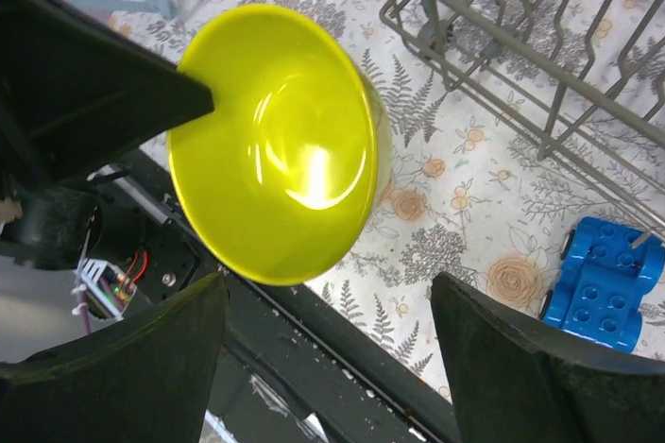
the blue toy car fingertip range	9.1in
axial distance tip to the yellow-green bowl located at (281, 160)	3.3in
